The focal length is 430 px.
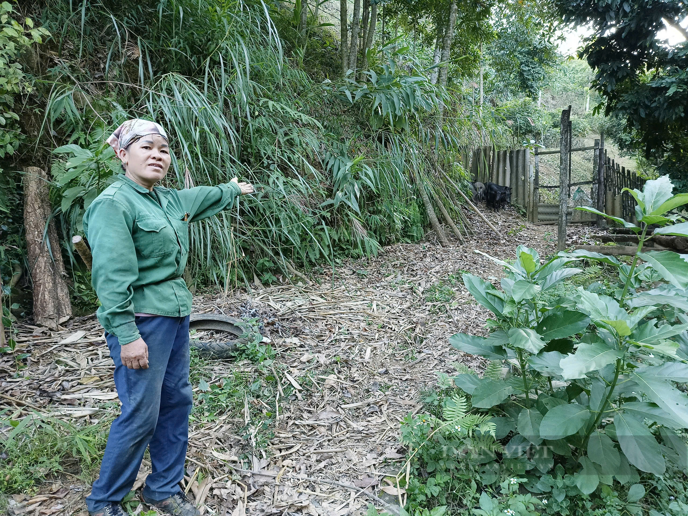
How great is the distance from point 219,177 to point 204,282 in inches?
37.1

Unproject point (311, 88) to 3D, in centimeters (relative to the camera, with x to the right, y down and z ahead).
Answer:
(-38, -199, 499)

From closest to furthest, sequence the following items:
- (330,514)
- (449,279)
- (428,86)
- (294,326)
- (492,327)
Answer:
(330,514), (492,327), (294,326), (449,279), (428,86)

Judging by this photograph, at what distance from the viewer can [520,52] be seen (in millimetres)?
14125

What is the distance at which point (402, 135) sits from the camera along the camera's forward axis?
5.70 metres

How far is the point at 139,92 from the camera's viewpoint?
3.79 meters

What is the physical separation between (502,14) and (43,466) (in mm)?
10019

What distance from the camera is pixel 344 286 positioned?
4102 millimetres

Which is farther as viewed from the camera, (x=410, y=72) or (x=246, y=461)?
(x=410, y=72)

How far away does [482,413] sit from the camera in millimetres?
2199

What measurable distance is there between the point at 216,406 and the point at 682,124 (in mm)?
8005

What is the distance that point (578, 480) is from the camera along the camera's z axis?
1.72 meters

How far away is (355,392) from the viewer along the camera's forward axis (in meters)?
2.69

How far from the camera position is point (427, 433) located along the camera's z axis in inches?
82.4

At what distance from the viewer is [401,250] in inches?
206

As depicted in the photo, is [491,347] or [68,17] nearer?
[491,347]

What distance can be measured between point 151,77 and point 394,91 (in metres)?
2.70

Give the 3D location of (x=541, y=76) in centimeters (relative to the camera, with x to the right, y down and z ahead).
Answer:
(669, -613, 1440)

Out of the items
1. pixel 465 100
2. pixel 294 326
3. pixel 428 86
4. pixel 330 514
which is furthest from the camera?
pixel 465 100

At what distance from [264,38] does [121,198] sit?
12.1ft

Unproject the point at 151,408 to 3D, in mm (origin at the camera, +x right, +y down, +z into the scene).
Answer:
(-715, 557, 1577)

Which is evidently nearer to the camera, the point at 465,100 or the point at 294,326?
the point at 294,326

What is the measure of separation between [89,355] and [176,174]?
1.49 m
